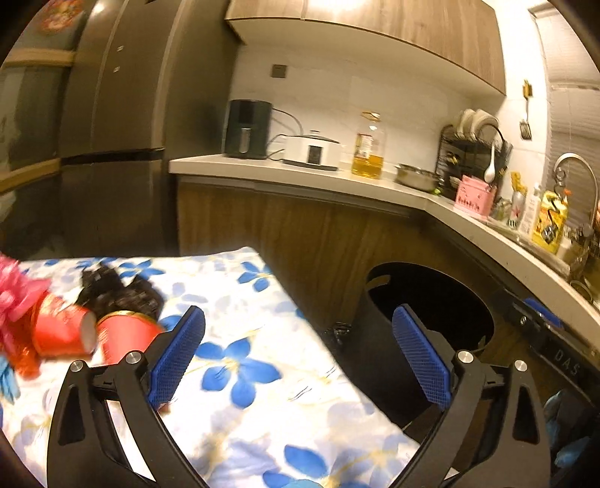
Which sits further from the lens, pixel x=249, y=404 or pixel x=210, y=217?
Pixel x=210, y=217
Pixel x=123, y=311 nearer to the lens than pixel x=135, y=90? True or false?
True
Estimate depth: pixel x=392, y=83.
Approx. 1044 mm
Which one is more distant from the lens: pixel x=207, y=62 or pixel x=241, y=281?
Pixel x=207, y=62
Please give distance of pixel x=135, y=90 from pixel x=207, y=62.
Approx. 398 mm
